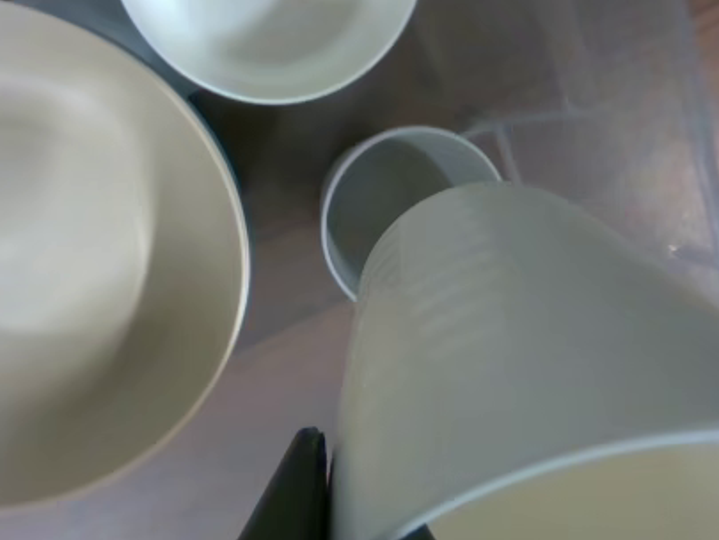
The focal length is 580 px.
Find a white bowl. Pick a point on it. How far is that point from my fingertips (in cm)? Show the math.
Where the fingertips would meet: pixel (338, 457), depth ≈ 9.5 cm
White bowl: pixel (272, 11), depth ≈ 26.1 cm
Ahead = object depth - fingertip depth = 26.1 - 9.5 = 16.6 cm
Right of the fingertips ≈ -3.1 cm
Down from the fingertips ≈ -14.3 cm
Straight-line distance = √(ahead² + right² + down²) = √(16.6² + (-3.1)² + (-14.3)²) = 22.1 cm
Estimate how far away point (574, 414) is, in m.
0.062
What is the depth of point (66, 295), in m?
0.275
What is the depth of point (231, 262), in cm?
25.3
